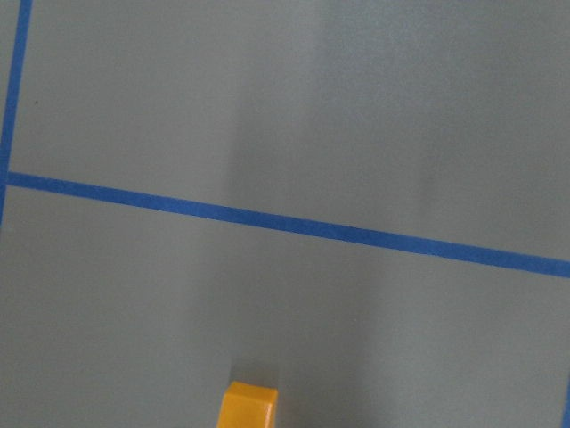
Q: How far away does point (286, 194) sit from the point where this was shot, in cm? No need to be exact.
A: roughly 27 cm
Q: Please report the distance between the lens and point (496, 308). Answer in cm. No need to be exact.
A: roughly 25 cm
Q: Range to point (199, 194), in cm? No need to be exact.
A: roughly 28 cm
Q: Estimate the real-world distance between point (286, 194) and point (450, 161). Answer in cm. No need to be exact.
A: roughly 10 cm
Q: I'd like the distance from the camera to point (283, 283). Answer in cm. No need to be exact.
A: roughly 27 cm
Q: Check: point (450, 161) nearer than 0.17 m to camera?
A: nope
